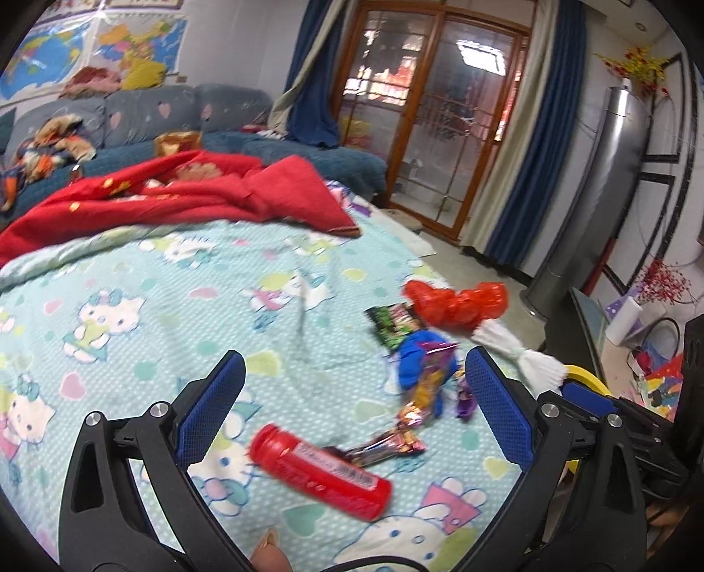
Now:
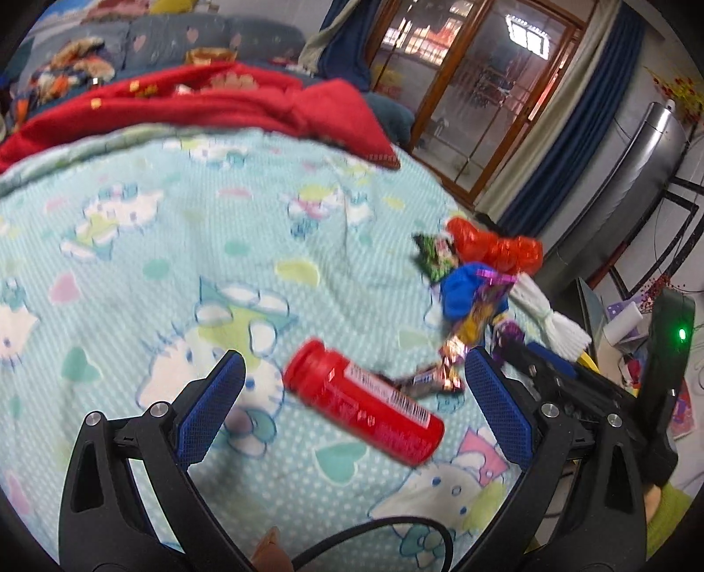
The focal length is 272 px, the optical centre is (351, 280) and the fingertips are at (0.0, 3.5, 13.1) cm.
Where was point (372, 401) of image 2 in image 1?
[319, 472]
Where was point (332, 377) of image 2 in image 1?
[283, 454]
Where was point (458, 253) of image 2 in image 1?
[418, 314]
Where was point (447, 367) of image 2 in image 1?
[403, 432]
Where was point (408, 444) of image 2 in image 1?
[357, 506]
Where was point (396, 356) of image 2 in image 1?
[352, 428]
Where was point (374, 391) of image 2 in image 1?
[320, 465]
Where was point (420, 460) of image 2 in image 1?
[373, 518]
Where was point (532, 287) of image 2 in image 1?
[499, 330]
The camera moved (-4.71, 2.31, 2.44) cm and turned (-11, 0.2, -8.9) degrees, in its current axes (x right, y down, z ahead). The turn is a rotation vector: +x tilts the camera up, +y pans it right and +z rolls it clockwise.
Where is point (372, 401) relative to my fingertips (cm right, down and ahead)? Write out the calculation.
Match in image 1: (319, 472)
Lens distortion: too large to triangulate
Estimated depth ~ 13.0 cm
Right of the camera ~ 1.1 cm
Down from the camera ~ 6.3 cm
From the fingertips = (right, down, depth) - fingertips = (1.1, 6.3, 13.0) - (0.0, 3.5, 13.1) = (1.1, 2.8, -0.1) cm
Would closing now pinch that exact spot? no
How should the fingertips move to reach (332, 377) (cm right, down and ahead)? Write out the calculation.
Match in image 1: (283, 454)
Lens distortion: too large to triangulate
Estimated depth ~ 13.3 cm
Right of the camera ~ -1.0 cm
Down from the camera ~ 5.0 cm
From the fingertips = (right, down, depth) - fingertips = (-1.0, 5.0, 13.3) - (0.0, 3.5, 13.1) = (-1.0, 1.5, 0.2) cm
Would closing now pinch that exact spot? maybe
